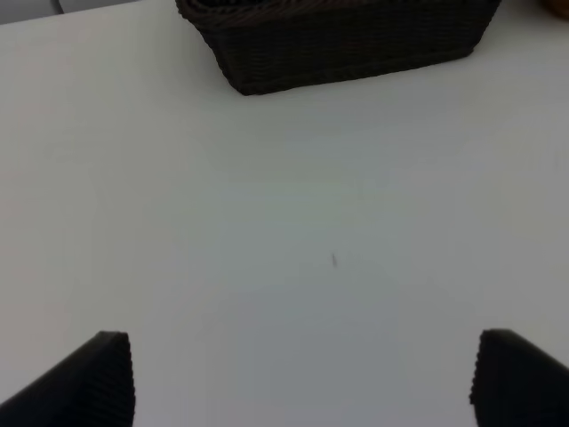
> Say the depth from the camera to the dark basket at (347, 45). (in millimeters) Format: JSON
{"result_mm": 472}
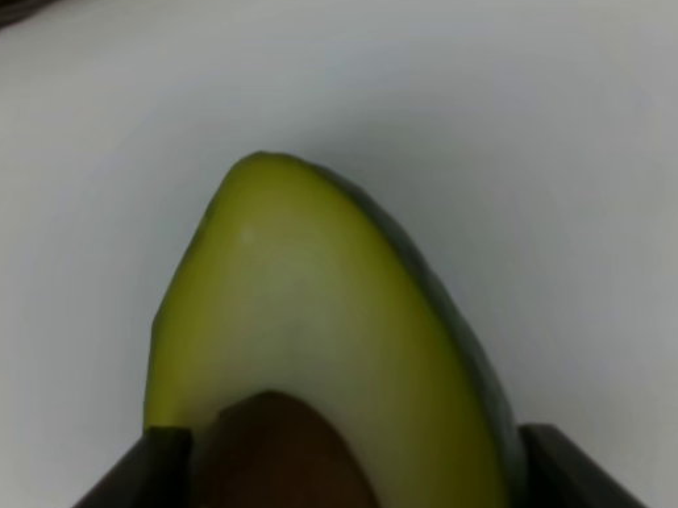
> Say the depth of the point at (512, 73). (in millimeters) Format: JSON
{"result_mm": 137}
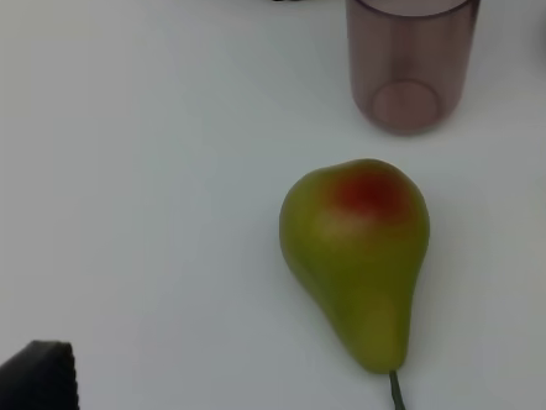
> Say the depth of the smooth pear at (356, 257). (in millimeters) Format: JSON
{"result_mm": 333}
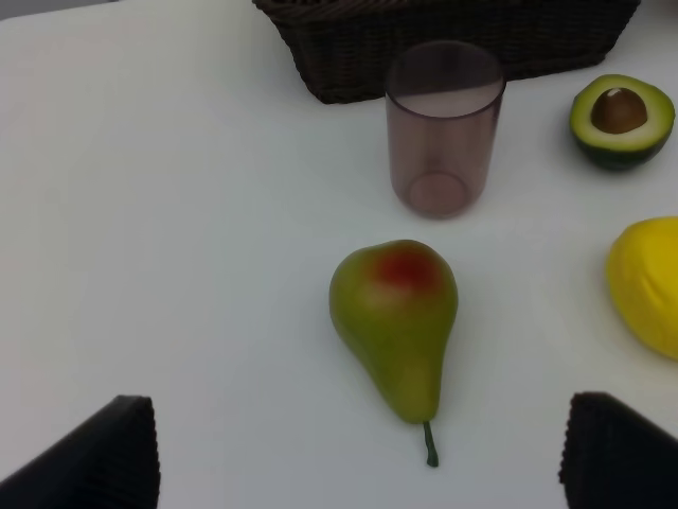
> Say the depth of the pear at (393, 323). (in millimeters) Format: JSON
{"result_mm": 334}
